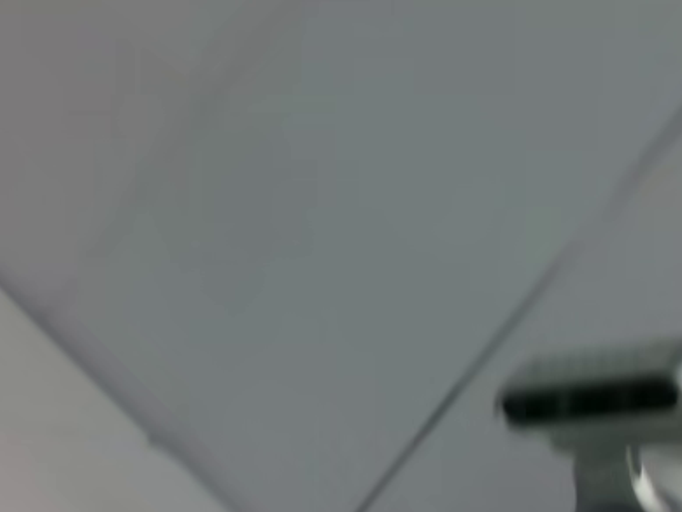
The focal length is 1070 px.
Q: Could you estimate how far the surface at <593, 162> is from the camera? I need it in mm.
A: 923
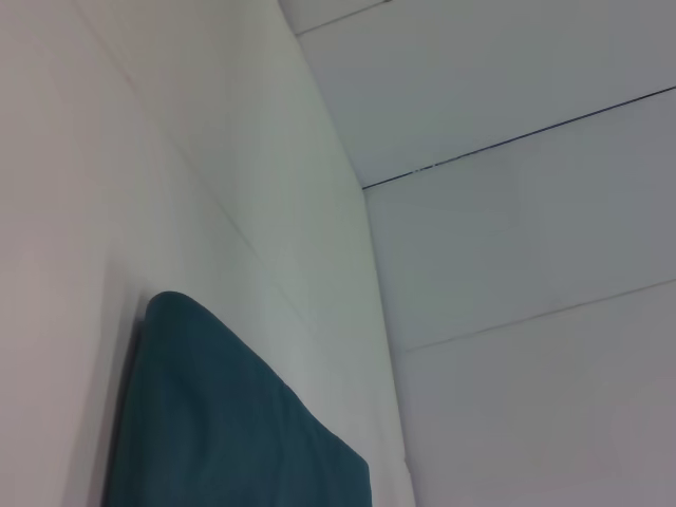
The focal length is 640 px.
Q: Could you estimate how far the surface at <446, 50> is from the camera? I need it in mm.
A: 1080
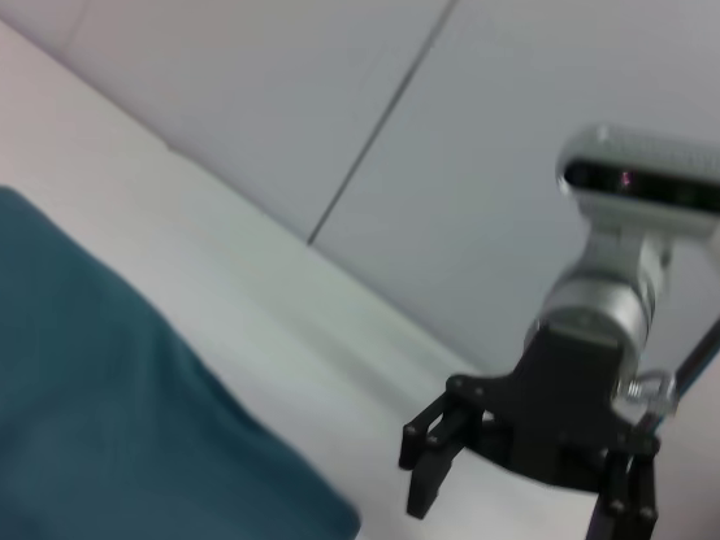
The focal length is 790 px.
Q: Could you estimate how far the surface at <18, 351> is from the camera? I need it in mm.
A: 378
